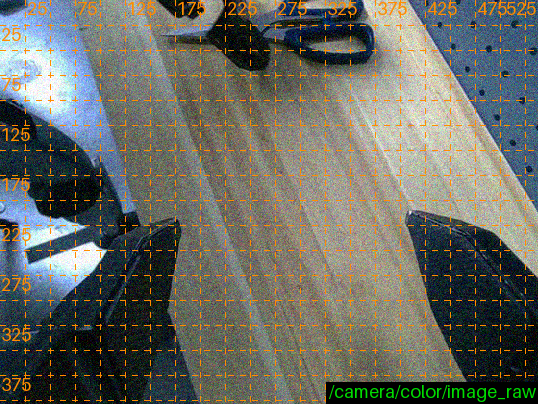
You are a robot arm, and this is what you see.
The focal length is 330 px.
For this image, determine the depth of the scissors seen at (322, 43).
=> 28.8 centimetres
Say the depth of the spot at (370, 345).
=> 22.4 centimetres
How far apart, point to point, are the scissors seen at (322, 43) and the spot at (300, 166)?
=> 12.1 centimetres
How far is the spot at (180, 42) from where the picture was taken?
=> 26.6 centimetres
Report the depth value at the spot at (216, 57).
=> 26.7 centimetres
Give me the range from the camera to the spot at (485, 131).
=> 28.7 centimetres
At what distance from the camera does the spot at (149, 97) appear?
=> 25.1 centimetres
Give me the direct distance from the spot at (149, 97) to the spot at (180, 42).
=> 5.6 centimetres
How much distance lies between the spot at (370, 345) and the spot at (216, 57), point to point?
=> 24.8 centimetres
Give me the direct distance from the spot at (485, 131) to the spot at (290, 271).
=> 21.5 centimetres
